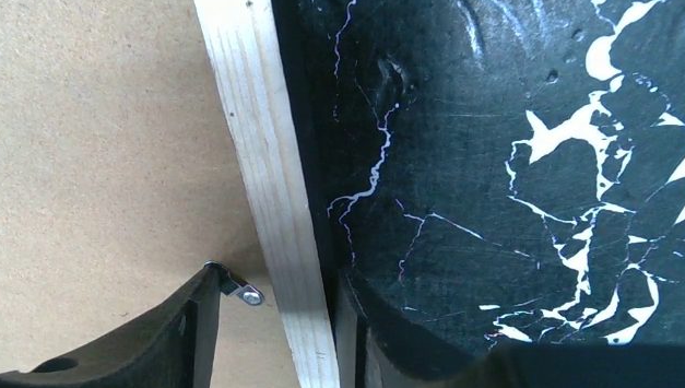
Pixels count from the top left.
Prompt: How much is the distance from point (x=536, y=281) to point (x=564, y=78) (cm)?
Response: 6.6 cm

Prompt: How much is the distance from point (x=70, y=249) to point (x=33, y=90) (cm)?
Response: 5.7 cm

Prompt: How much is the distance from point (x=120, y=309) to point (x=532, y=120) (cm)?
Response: 14.7 cm

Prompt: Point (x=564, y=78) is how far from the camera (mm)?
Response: 113 mm

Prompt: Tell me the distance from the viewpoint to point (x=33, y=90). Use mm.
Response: 116 mm

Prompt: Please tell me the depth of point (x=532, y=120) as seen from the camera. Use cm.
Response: 11.9 cm

